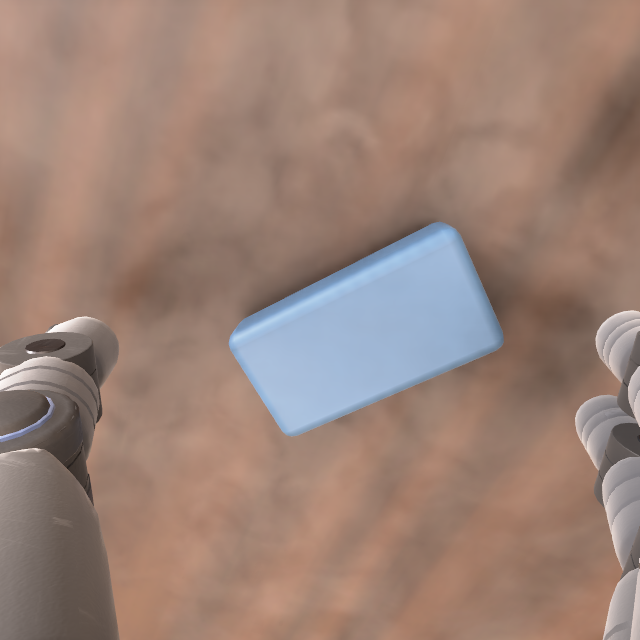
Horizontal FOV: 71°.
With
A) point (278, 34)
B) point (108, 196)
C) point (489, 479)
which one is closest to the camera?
point (278, 34)

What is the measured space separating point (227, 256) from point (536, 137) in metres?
0.118

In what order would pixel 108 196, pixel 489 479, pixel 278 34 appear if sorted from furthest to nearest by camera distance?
pixel 489 479 > pixel 108 196 > pixel 278 34

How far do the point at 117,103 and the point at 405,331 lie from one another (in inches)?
5.09

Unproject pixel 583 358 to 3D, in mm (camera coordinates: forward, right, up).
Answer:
(176, 105, -15)

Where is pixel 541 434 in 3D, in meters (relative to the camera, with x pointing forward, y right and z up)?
(0.189, 0.094, -0.049)

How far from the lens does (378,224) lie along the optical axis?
0.165 metres

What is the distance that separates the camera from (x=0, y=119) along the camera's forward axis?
162 millimetres

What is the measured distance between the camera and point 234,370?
0.619ft

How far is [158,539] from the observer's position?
223 mm

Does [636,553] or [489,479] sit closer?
[636,553]

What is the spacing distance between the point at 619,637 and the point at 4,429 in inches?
4.54

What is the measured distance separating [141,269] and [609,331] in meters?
0.168

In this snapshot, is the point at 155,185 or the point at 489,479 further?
the point at 489,479

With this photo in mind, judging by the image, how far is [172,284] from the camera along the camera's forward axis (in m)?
0.178

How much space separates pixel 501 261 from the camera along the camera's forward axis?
0.545ft

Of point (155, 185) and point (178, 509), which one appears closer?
point (155, 185)

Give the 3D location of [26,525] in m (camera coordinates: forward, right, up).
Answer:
(0.064, -0.042, -0.030)

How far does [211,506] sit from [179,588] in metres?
0.059

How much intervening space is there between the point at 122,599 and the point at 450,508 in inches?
7.14

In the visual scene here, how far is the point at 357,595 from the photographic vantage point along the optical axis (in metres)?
0.226

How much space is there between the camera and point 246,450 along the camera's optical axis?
0.202 m

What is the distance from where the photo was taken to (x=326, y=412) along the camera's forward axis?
0.541ft
